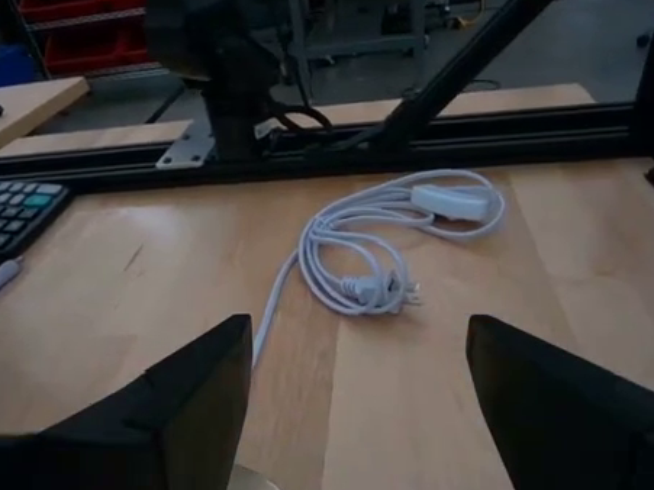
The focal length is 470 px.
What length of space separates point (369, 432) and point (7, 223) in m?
0.379

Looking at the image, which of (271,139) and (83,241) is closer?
(83,241)

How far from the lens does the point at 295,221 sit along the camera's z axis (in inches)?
14.98

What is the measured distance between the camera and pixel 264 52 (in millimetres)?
399

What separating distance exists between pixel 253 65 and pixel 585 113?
0.295m

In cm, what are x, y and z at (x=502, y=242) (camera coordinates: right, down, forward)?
(12.0, -0.1, 32.4)

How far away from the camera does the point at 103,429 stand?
0.184 ft

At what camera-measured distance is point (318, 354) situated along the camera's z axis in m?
0.266

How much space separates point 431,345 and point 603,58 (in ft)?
9.589

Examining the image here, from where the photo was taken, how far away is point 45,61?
2931mm

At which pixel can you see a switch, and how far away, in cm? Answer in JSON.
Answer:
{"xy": [451, 203], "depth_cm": 34.0}

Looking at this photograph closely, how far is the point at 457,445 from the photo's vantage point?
8.35 inches

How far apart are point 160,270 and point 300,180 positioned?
153mm

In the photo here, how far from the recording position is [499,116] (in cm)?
44.3

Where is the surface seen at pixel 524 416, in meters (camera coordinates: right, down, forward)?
(0.034, 0.030, 0.082)

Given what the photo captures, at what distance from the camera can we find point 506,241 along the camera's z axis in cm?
32.5

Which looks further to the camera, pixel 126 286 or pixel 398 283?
pixel 126 286
